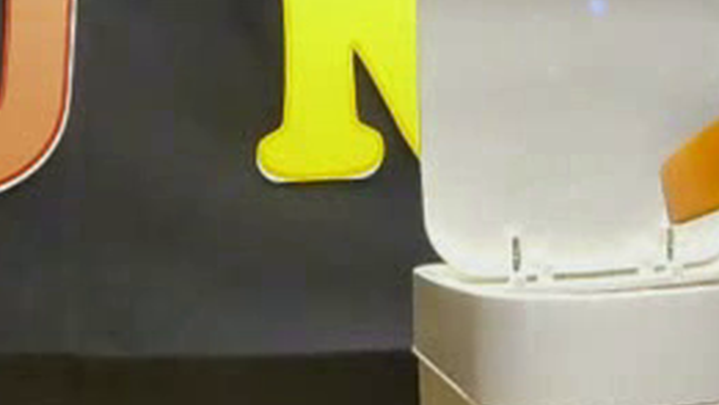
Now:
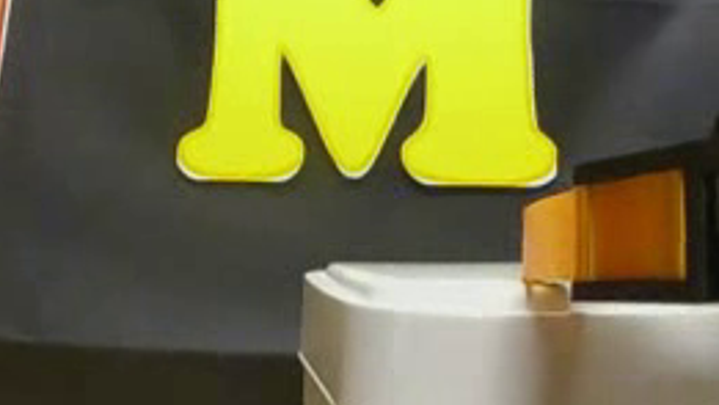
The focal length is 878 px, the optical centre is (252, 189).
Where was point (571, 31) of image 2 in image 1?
hidden
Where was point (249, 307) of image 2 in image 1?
[347, 305]
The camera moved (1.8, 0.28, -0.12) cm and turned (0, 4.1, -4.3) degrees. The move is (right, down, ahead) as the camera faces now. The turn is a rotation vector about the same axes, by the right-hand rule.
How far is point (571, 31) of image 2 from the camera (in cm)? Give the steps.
In image 1: hidden, so can't triangulate
Estimated depth ≈ 73.0 cm
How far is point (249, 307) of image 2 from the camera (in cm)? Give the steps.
In image 1: (347, 305)
Lens distortion: too large to triangulate
Estimated depth ≈ 69.1 cm
